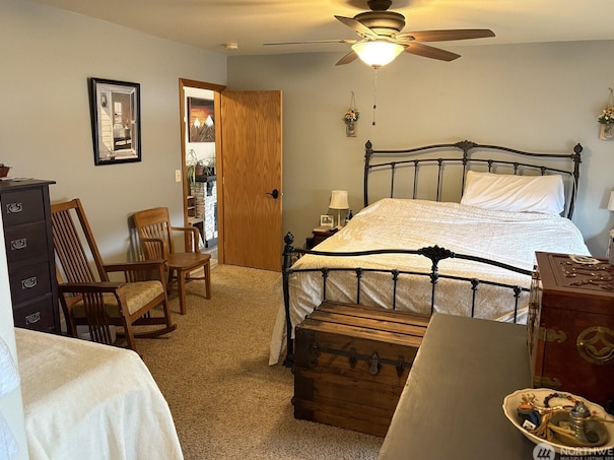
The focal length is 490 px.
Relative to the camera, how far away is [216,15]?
3369mm

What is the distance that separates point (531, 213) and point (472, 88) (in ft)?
4.23

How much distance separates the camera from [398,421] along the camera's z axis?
1.03 metres

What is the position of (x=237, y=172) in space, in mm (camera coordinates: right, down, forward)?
(-756, -634, 5385)

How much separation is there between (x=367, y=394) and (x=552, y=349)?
1534mm

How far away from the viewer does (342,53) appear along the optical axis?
4.85 m

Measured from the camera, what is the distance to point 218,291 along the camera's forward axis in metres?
4.70

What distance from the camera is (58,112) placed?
3.37 m

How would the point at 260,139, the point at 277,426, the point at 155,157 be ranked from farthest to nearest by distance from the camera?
the point at 260,139, the point at 155,157, the point at 277,426

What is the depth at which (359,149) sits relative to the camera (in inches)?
197

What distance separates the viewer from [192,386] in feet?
9.81

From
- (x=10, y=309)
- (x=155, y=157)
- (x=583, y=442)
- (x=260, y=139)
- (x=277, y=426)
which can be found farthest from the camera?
(x=260, y=139)

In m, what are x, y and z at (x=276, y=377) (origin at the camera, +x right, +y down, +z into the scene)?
(-0.19, 0.92, 3.08)

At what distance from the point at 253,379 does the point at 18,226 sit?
5.22ft

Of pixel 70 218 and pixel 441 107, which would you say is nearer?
pixel 70 218

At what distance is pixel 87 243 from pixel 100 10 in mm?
1629

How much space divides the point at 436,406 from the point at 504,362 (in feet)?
1.03

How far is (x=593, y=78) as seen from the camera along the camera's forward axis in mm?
4111

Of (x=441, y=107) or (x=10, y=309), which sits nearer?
(x=10, y=309)

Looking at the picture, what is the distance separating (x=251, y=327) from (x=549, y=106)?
10.5 feet

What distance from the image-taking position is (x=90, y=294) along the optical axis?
3.15 meters

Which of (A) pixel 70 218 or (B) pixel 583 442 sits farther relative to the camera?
(A) pixel 70 218

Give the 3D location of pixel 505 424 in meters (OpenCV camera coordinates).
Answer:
(0.41, 0.40, 1.01)
